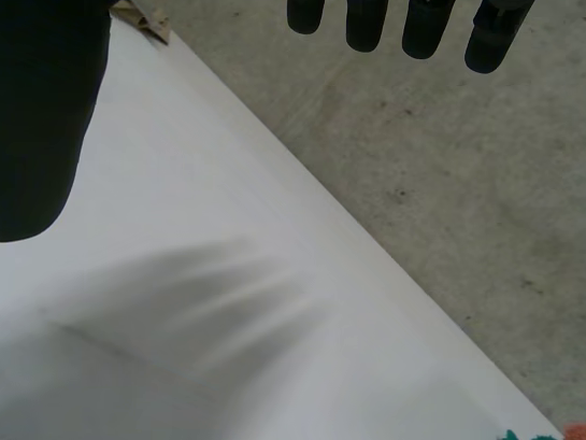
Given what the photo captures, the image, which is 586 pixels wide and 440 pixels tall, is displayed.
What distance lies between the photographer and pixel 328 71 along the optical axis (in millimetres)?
659

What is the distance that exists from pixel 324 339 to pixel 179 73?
1.383 ft

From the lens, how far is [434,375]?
1.304 feet

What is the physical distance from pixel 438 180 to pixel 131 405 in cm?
52.9

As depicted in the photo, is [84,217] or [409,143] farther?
[409,143]

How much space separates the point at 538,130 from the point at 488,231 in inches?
5.75

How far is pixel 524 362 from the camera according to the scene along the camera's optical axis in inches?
22.51

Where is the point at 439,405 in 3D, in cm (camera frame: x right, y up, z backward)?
(12.0, -15.2, -35.4)

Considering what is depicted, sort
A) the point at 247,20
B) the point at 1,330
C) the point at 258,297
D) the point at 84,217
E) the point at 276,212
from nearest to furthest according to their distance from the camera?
the point at 1,330, the point at 84,217, the point at 258,297, the point at 276,212, the point at 247,20

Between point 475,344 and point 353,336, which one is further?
point 475,344

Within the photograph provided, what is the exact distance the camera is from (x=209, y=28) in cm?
74.4

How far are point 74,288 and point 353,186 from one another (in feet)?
1.68

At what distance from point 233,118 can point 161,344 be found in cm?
44.3

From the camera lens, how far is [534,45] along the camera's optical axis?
21.38 inches

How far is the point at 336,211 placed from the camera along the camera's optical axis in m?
0.60

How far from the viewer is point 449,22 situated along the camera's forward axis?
1.908ft

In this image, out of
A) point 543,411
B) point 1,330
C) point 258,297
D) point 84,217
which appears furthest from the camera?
point 543,411

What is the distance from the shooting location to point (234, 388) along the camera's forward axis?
0.21 metres

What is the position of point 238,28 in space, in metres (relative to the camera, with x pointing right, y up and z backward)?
(-0.095, 0.333, -0.721)

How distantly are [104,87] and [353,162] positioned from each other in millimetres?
389

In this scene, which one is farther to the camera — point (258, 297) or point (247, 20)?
point (247, 20)

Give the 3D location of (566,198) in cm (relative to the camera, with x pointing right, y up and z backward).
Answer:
(34.8, 2.8, -54.0)

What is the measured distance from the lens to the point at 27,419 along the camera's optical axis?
0.14 meters
